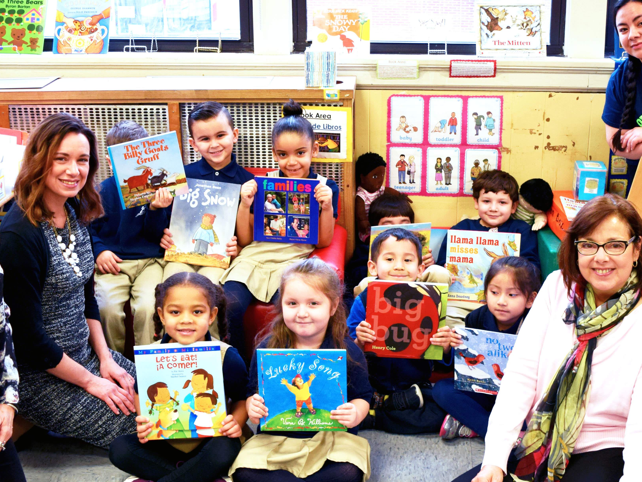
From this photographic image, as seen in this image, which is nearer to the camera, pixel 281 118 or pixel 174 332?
pixel 174 332

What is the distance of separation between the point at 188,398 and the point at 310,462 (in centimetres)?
44

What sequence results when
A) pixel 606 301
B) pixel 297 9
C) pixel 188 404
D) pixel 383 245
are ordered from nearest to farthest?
pixel 606 301 → pixel 188 404 → pixel 383 245 → pixel 297 9

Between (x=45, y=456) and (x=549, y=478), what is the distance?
1.75m

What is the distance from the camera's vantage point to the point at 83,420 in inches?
112

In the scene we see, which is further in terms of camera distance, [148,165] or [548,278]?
[148,165]

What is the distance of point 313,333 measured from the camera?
9.04 feet

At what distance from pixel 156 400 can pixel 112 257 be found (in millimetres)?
929

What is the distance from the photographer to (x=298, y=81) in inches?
154

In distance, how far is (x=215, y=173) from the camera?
11.7 feet

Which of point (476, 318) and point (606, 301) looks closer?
point (606, 301)

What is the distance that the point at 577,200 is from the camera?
12.6 ft

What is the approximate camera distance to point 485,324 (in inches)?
120

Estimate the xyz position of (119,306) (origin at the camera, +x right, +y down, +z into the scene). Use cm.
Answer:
(-78, 25, 329)

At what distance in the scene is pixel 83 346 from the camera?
294 cm

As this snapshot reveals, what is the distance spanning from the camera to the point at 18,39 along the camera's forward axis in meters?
4.19

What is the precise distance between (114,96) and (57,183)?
1.02 meters

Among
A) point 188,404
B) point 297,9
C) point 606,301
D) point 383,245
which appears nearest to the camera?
point 606,301

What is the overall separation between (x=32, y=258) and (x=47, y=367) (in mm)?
366

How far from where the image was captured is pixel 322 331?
279 cm

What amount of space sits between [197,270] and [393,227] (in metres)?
0.83

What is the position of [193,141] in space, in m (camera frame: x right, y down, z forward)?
(-0.55, -0.44, 3.65)

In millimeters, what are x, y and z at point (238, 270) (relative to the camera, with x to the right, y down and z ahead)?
(-332, 119, 3382)
